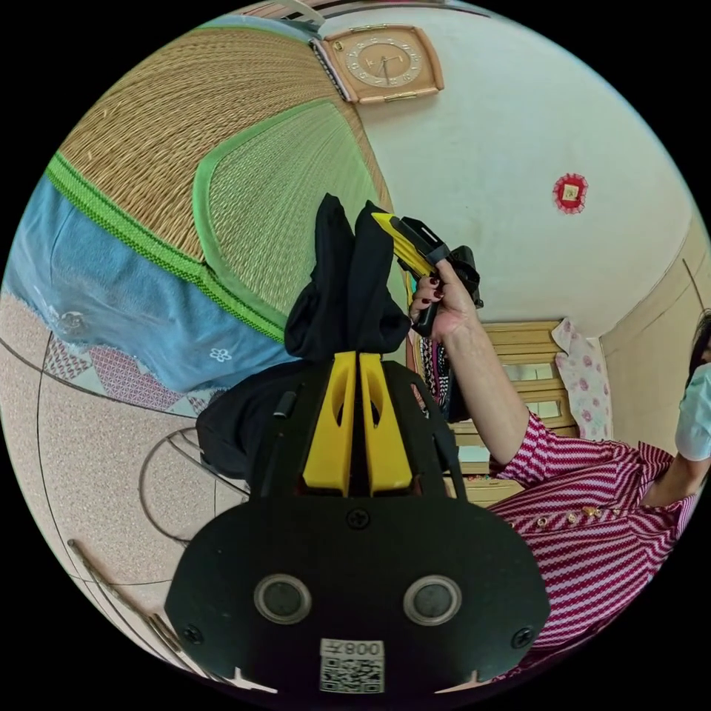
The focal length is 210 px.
### How far does the camera sit from the surface at column 484, row 206 in cm? No need to be exact. Return JSON.
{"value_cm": 87}

### How far does the camera sit from the surface at column 533, row 329 in cm? No need to be exact. Return JSON.
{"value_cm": 171}

### How far does the camera sit from the surface at column 283, row 305 in cm? No need to be exact. Return JSON.
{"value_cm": 21}

